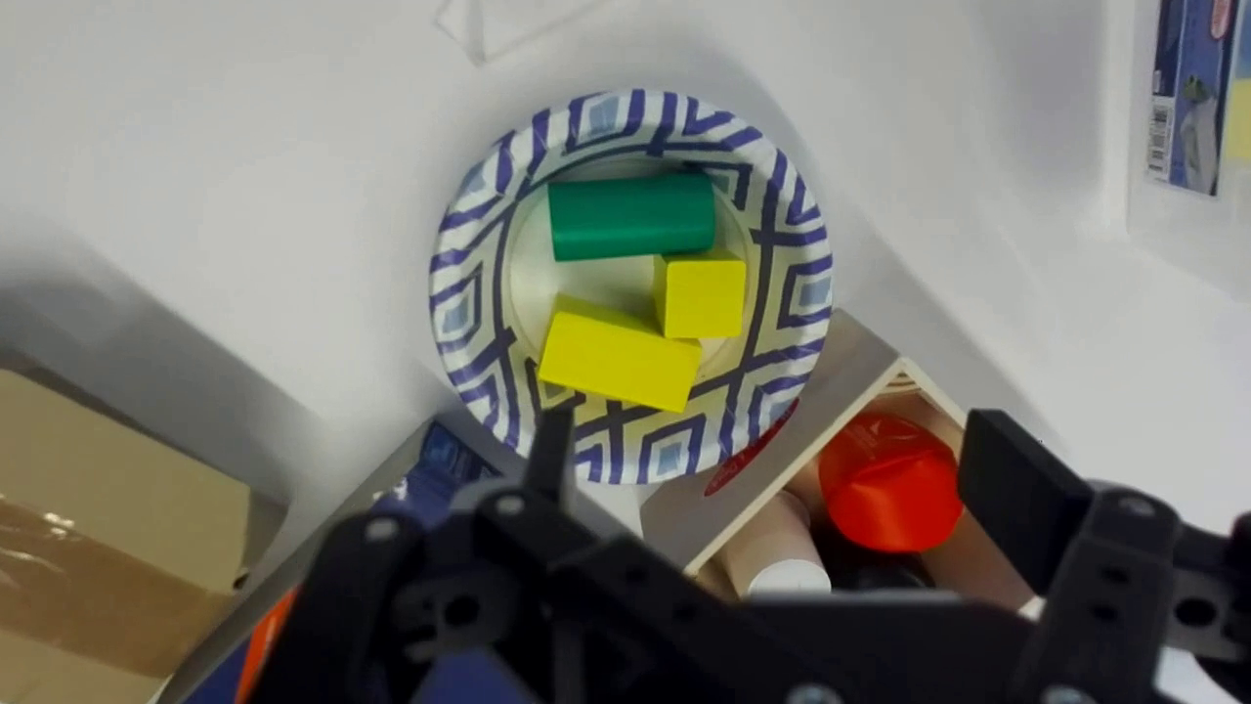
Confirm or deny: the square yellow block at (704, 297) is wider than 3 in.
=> No
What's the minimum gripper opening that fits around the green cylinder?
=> Close to 1.1 in.
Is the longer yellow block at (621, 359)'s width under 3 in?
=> Yes
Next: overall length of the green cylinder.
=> It's about 2.4 in long.
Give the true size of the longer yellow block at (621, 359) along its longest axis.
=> Approximately 2.5 in.
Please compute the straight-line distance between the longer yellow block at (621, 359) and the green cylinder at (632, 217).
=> I get 2.2 in.
